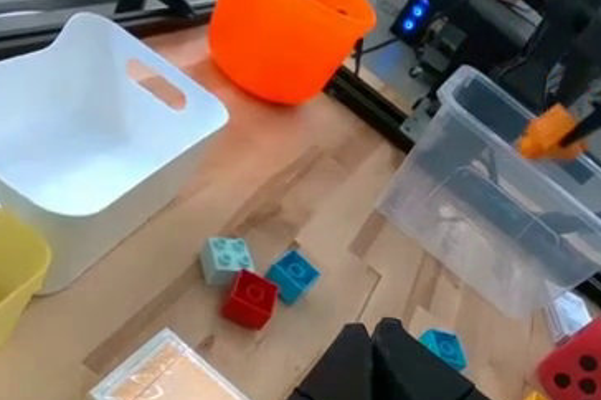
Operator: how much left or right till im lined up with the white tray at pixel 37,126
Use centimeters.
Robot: Left 22.3 cm
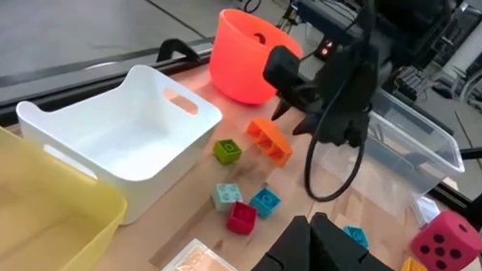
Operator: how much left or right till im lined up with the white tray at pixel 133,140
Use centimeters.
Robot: Left 20.9 cm
